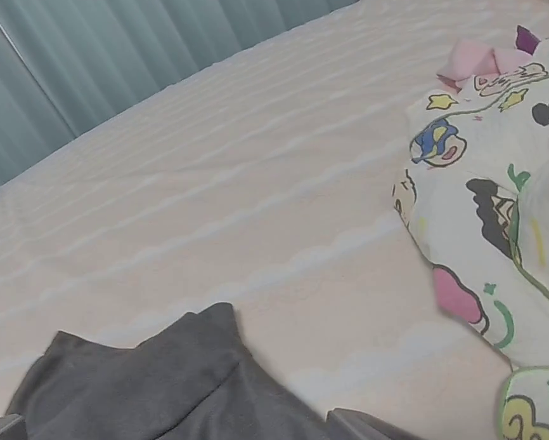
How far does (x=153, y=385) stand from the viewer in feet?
0.441

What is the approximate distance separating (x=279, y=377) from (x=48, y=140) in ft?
4.982

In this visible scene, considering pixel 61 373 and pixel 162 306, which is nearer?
pixel 61 373

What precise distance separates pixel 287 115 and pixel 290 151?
9.4 centimetres

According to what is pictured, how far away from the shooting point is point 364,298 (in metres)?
0.172

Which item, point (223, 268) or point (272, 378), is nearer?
point (272, 378)

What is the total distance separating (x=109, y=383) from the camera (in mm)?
138

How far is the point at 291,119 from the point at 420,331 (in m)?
0.293

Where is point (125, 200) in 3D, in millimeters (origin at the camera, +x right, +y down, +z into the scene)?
(-174, -26, 365)

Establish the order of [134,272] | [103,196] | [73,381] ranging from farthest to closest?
[103,196] > [134,272] > [73,381]

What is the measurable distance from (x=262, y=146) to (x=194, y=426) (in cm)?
28.5

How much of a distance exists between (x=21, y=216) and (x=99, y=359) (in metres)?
0.523

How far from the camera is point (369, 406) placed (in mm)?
127

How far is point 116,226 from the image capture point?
322mm

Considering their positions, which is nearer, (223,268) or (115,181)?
(223,268)

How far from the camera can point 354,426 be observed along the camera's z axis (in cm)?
8.3

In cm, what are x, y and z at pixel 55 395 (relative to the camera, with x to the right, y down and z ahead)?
(-11.6, 9.8, 13.8)

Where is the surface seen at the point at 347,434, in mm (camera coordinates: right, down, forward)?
(24, 58, 84)

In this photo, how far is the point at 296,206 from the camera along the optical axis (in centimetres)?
25.3

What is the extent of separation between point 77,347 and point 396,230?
207 millimetres

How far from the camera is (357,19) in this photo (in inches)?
29.76

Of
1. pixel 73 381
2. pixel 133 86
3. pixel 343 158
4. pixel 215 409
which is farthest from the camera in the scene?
pixel 133 86

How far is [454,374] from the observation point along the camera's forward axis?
12.8 cm
